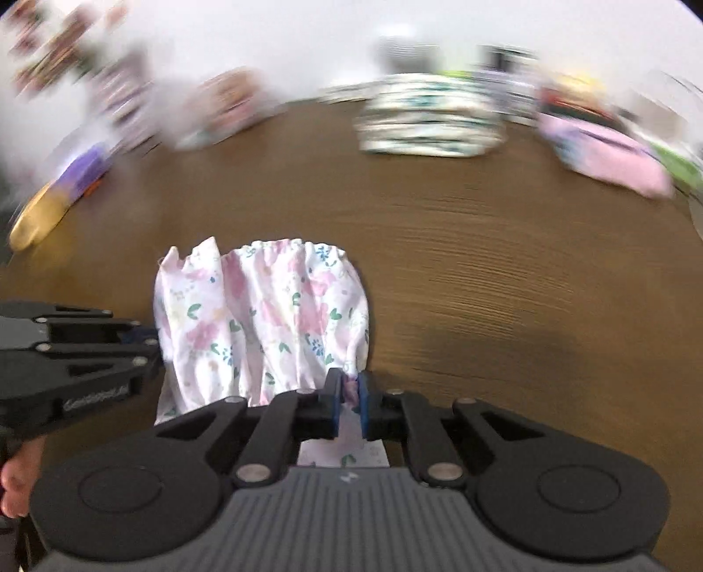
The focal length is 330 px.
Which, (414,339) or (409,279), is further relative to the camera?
(409,279)

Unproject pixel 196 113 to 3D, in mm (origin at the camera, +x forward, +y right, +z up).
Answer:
(449, -268, 317)

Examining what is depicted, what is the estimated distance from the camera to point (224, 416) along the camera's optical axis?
0.077 meters

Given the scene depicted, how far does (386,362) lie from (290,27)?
23.50 inches

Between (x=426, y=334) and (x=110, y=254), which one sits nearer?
(x=426, y=334)

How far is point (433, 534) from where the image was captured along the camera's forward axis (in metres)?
0.040

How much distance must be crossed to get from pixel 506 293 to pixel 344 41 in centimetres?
51.1

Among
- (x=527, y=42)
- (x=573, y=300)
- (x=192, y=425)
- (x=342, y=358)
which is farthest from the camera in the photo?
(x=527, y=42)

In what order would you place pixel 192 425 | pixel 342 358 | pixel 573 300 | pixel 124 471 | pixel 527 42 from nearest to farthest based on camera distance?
pixel 124 471 → pixel 192 425 → pixel 342 358 → pixel 573 300 → pixel 527 42

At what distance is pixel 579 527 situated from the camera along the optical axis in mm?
34

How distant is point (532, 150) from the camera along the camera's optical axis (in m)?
0.315

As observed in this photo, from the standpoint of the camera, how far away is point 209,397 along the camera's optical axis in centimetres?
14.2

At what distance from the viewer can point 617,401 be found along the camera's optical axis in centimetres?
14.1

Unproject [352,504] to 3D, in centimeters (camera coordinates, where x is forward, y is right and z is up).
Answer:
(4.8, 0.0, -3.5)

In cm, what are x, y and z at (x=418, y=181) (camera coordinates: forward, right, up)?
(30.0, 6.3, 11.4)

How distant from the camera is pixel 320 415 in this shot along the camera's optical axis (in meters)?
0.094

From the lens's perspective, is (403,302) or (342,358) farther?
(403,302)

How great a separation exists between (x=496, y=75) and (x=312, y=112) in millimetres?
299

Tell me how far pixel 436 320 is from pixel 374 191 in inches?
6.10

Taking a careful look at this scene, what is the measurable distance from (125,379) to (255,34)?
65.0cm

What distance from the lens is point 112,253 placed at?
1.087 ft

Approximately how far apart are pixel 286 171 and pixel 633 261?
0.367 m

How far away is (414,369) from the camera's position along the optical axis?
0.601 ft
